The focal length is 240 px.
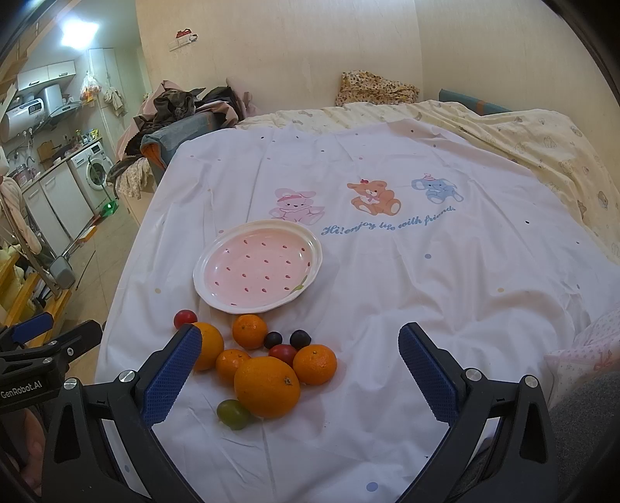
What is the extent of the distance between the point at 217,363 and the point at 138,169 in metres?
0.871

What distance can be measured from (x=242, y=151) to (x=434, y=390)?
2.678 feet

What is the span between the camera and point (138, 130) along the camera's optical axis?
2.265 ft

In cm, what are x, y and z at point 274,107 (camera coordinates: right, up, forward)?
(-18.8, 106.0, 144.7)

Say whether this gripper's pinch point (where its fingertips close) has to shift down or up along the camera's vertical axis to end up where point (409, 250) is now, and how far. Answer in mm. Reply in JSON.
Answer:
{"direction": "up", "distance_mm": 48}

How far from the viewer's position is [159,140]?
50.8 centimetres

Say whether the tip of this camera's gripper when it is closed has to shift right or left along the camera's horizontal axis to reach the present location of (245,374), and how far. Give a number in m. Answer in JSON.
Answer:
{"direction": "left", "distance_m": 0.050}

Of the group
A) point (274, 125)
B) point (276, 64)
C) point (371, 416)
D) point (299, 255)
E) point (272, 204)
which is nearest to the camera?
point (371, 416)

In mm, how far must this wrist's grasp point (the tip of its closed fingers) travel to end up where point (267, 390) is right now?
96

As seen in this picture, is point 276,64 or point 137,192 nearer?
point 137,192

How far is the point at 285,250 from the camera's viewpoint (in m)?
0.397

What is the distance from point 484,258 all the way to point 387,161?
0.404 m

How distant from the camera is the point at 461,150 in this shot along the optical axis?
0.603m

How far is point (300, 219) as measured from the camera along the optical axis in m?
0.452

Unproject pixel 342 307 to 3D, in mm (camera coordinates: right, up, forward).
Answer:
(53, -62, 292)

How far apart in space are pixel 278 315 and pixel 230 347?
0.244 ft

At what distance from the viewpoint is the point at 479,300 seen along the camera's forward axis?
0.828 feet

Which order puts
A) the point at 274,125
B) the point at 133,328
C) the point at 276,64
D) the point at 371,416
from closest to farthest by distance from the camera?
the point at 371,416 < the point at 133,328 < the point at 274,125 < the point at 276,64

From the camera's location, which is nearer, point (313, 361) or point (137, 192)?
point (313, 361)

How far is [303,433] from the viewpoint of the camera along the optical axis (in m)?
0.176

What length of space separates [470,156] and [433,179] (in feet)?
0.916

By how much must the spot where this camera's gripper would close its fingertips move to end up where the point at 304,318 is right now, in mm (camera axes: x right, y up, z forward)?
(3, -40, 163)

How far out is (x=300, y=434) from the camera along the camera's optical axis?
17.5cm

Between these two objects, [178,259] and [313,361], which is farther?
[178,259]

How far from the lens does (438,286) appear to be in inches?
11.34

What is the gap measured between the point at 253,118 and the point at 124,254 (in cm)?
122.9

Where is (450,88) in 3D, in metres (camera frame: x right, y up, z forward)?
(1.099, 1.238, 1.154)
